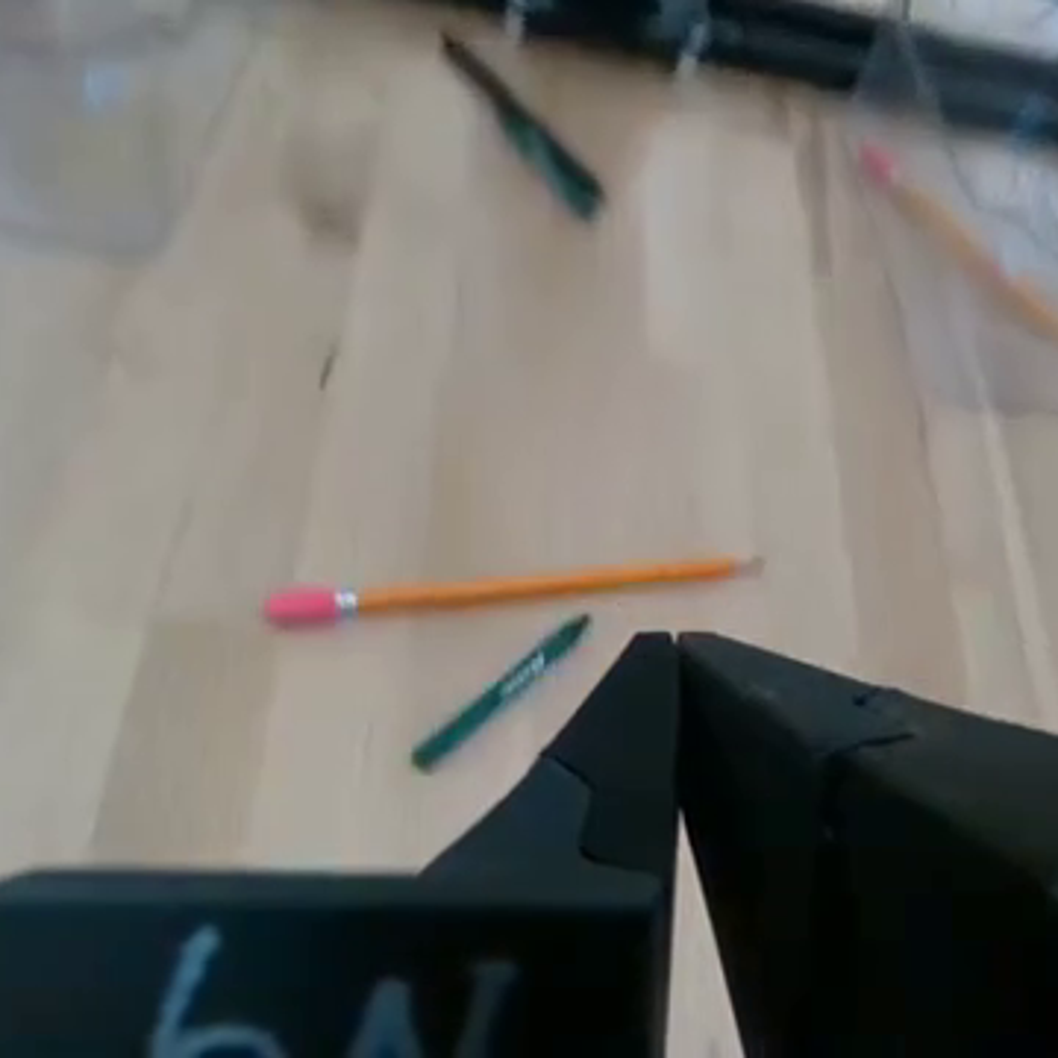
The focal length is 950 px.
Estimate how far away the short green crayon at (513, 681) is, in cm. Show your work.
Actual size ≈ 9.0 cm
Edge pixels: (414, 766), (588, 618)
Size in the image = √((588 - 414)² + (766 - 618)²) = 228 px
Distance from the camera = focal length × actual size / size in the image = 950 × 9.0 / 228 = 37.5 cm
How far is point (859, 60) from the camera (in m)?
0.61
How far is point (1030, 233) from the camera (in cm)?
58.7
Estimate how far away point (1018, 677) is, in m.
0.42
